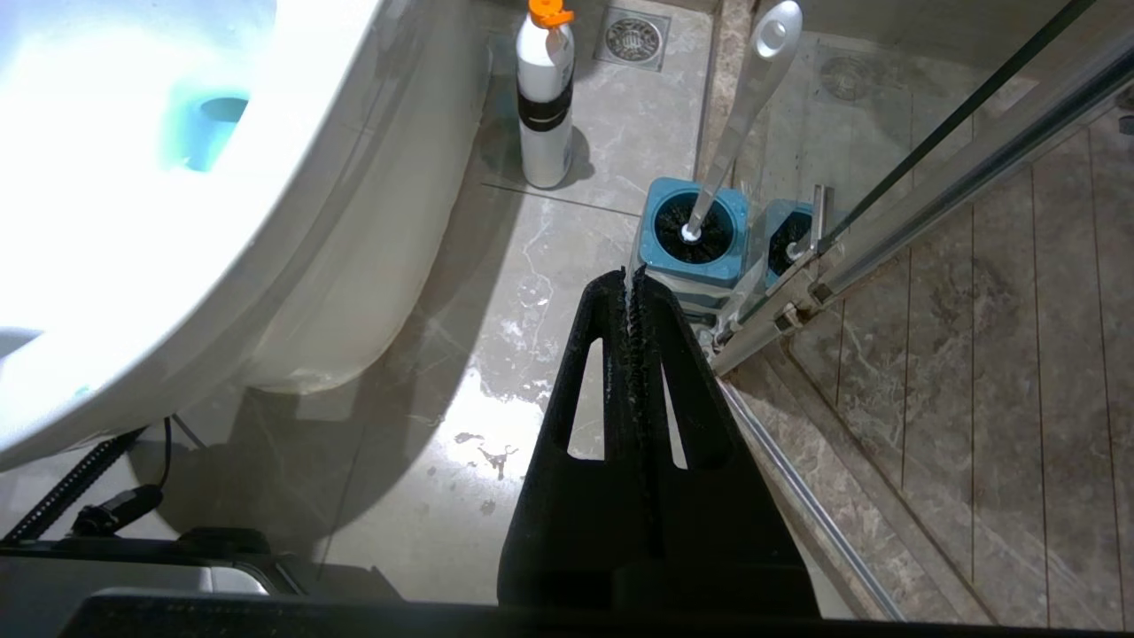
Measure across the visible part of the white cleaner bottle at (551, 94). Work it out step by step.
True span ~ 5.8 cm
Opposite edges: (517, 94), (572, 94)
Span in pixels = 572 - 517 = 55 px
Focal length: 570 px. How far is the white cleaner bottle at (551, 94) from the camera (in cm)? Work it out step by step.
Depth = focal length * true span / span in pixels = 570 * 5.8 / 55 = 60.1 cm
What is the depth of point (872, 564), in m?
0.59
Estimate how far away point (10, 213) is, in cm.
42.1
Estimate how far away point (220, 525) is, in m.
0.63
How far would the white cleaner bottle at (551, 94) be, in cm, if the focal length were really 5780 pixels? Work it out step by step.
Depth = focal length * true span / span in pixels = 5780 * 5.8 / 55 = 609.5 cm
